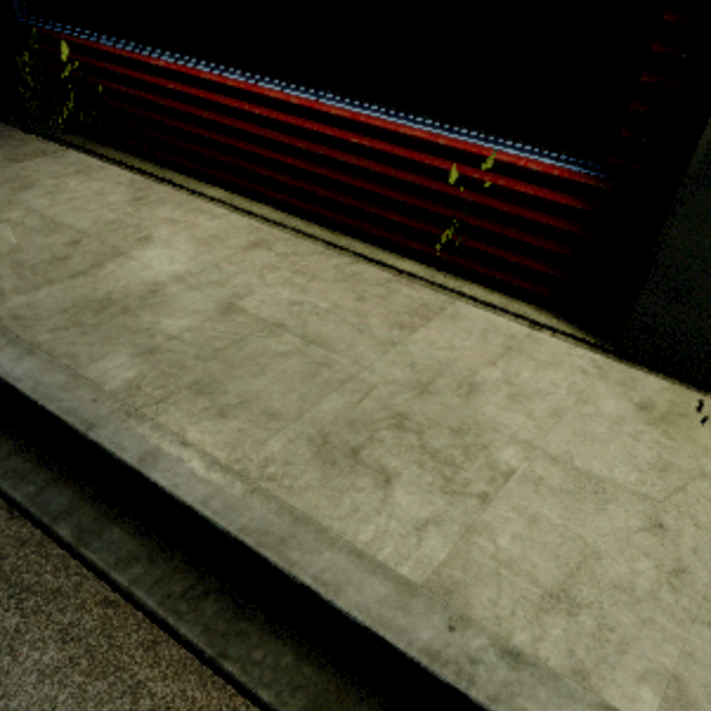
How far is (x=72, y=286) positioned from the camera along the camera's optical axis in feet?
15.6

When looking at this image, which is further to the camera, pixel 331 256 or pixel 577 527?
pixel 331 256

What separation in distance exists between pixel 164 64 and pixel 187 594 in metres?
5.28

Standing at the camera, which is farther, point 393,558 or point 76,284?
point 76,284

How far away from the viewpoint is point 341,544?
328 centimetres

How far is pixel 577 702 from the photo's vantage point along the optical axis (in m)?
2.88

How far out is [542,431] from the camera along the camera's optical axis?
4.34 metres

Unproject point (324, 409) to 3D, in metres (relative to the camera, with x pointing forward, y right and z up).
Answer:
(4.13, -0.19, -0.30)

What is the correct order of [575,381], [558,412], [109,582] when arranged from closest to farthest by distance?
[109,582]
[558,412]
[575,381]

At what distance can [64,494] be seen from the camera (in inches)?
136

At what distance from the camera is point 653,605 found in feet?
11.2

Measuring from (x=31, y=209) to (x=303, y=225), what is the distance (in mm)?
2271

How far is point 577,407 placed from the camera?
4608 millimetres

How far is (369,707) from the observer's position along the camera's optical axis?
2.90 metres

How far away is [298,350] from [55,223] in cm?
241

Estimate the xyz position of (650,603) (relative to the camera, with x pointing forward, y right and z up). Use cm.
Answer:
(342, 117, -103)

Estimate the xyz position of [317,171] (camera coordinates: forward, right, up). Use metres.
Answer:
(6.38, -0.36, 1.53)

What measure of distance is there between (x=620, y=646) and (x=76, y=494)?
2.40 m

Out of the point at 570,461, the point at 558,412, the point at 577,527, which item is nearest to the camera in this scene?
the point at 577,527

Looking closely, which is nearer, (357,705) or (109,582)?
(357,705)

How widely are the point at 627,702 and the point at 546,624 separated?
37 cm

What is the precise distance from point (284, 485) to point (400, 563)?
25.1 inches

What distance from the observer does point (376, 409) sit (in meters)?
4.22
